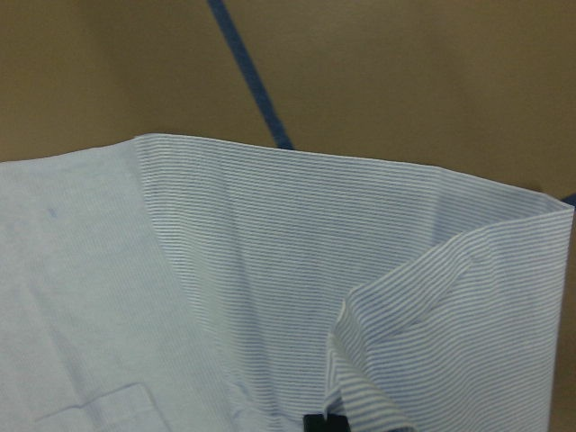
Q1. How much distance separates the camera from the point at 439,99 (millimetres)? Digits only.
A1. 258

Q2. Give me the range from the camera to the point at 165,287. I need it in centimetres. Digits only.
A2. 30.2

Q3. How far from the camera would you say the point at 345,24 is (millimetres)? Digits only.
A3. 264

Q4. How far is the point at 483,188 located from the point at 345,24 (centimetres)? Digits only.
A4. 13.5

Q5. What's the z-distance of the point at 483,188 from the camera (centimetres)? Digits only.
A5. 25.8

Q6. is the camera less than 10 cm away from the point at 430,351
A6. No.

